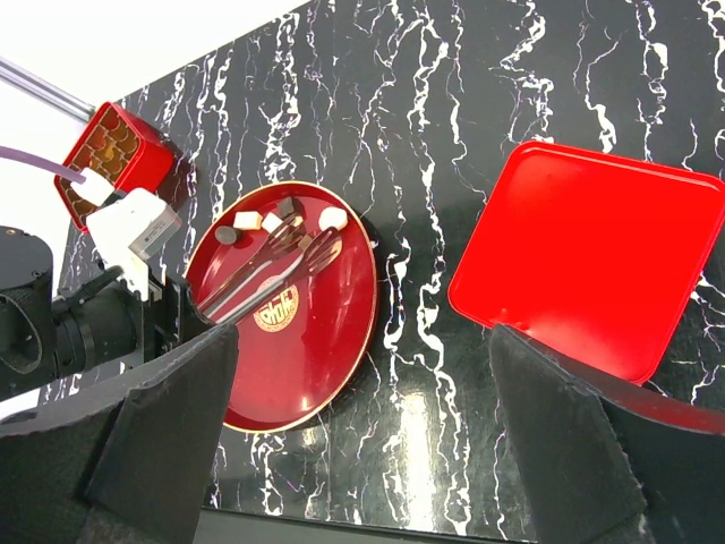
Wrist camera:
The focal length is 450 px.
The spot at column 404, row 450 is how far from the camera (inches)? ~17.0in
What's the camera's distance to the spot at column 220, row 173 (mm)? ~663mm
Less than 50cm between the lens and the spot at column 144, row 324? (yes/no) yes
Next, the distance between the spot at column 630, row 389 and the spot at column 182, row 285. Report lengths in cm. ~32.0cm
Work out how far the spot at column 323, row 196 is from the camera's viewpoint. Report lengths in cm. ~53.4cm
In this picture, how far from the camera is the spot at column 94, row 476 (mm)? ~72mm
